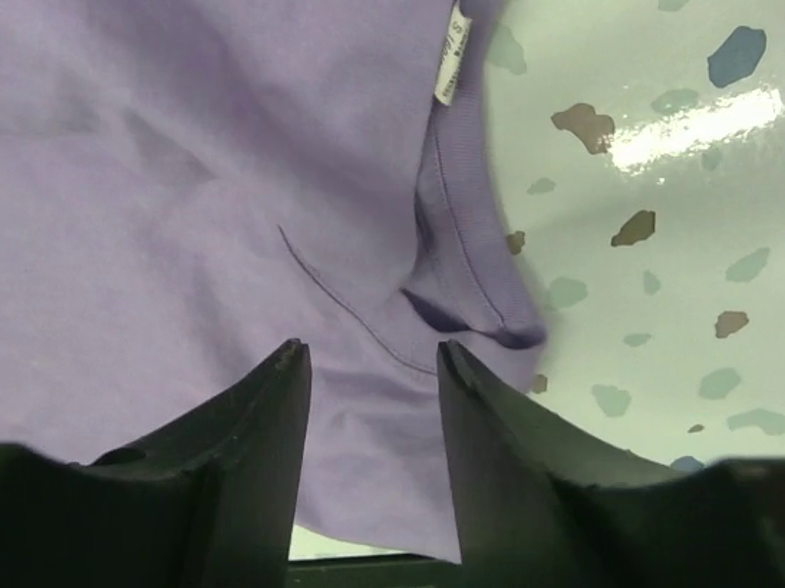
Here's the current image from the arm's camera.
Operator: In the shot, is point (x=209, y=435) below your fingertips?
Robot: Yes.
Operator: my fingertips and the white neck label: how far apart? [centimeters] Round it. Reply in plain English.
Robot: 9 cm, roughly.
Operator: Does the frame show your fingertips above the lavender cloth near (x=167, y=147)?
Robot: No.
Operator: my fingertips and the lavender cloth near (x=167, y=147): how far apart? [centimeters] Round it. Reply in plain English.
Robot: 11 cm, roughly.
